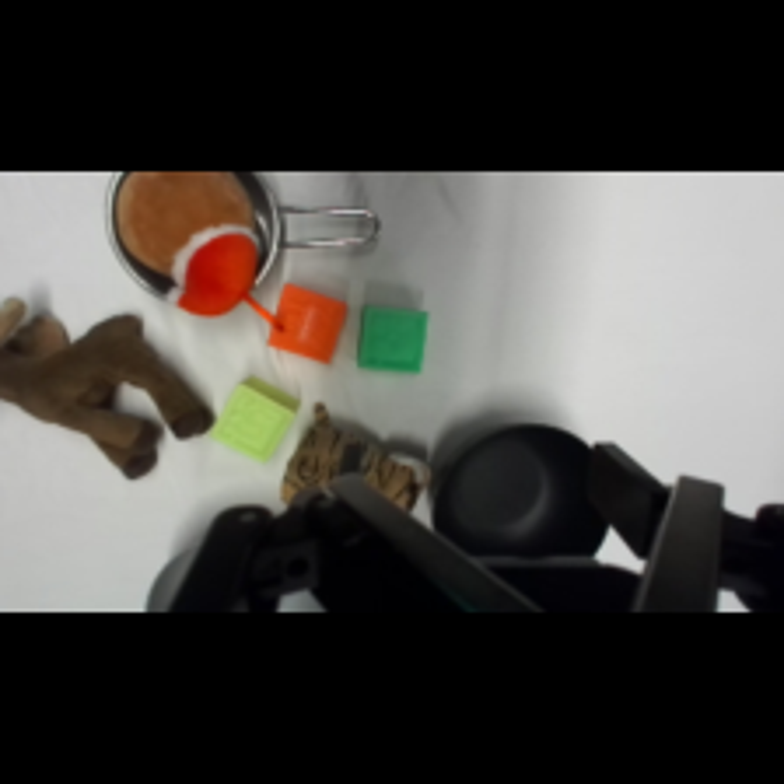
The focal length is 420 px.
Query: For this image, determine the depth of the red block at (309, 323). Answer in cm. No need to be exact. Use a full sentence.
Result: Seen from the camera, the red block at (309, 323) lies at a depth of 36 centimetres.
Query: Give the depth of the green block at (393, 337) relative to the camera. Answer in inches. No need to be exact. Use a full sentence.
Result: From the viewpoint of this photo, the green block at (393, 337) is 15 inches away.
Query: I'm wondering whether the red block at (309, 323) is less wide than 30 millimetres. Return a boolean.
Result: false
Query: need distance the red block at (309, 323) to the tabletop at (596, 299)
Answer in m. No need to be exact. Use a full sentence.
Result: As the crow flies, the red block at (309, 323) to the tabletop at (596, 299) is 0.29 metres.
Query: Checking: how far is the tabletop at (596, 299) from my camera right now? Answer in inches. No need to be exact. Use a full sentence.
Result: From the lens, the tabletop at (596, 299) is about 17 inches away.
